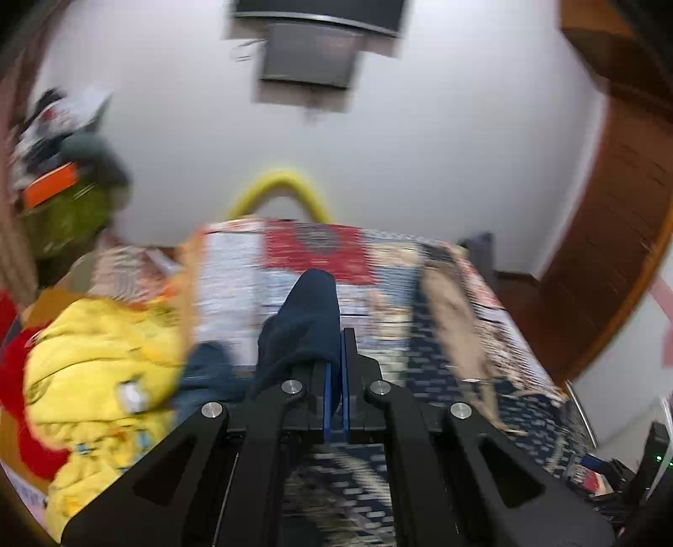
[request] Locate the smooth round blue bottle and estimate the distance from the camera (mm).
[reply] There isn't a smooth round blue bottle in this view.
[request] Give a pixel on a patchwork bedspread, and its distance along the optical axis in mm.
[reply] 319,253, 520 mm
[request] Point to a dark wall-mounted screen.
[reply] 308,58
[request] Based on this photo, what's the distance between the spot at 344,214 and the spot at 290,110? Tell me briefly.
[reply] It's about 587 mm.
